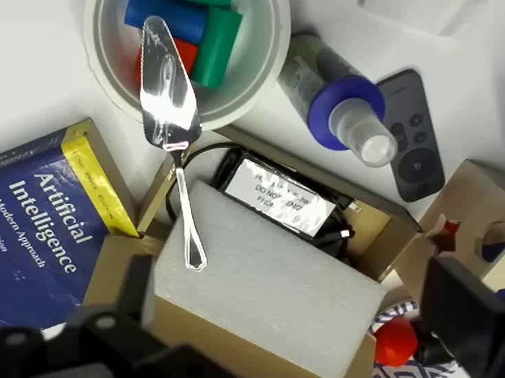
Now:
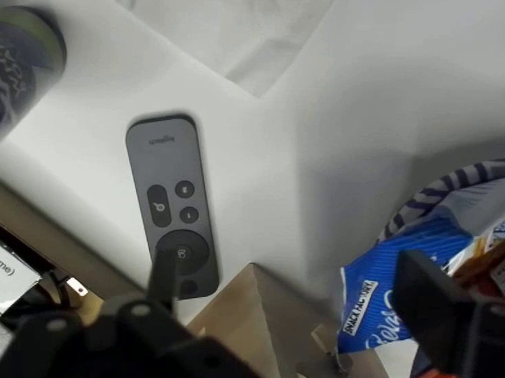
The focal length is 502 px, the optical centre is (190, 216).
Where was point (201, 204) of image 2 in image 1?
[428, 127]
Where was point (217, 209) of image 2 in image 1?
[436, 128]
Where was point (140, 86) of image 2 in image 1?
[378, 59]
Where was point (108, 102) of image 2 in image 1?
hidden
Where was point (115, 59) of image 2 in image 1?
[360, 46]
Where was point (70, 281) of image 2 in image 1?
[351, 204]
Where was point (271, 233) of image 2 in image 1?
[478, 134]
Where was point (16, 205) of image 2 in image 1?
[303, 164]
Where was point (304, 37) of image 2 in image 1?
out of view
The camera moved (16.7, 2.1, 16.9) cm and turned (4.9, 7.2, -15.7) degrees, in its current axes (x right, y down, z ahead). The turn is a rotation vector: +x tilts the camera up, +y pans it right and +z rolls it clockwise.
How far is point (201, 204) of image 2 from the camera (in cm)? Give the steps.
Match in image 1: (428, 127)
Lens distortion: small
With the camera's turn undone = (428, 127) rotated by (-4.9, -7.2, 15.7) degrees = (363, 229)
Shift in x = 363 - 201 = 162 px
Pixels from centre = 363 - 190 = 173 px
Depth = (focal length × move right - pixels from centre × move ahead) / shift = (502 × 16.7 - 173 × 16.9) / 162 = (8383.4 - 2923.7) / 162 = 5459.7 / 162 = 33.7 cm
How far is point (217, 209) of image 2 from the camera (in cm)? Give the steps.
Match in image 1: (436, 128)
Lens distortion: small
With the camera's turn undone = (436, 128) rotated by (-4.9, -7.2, 15.7) degrees = (369, 232)
Shift in x = 369 - 217 = 152 px
Pixels from centre = 369 - 190 = 179 px
Depth = (focal length × move right - pixels from centre × move ahead) / shift = (502 × 16.7 - 179 × 16.9) / 152 = (8383.4 - 3025.1) / 152 = 5358.3 / 152 = 35.3 cm
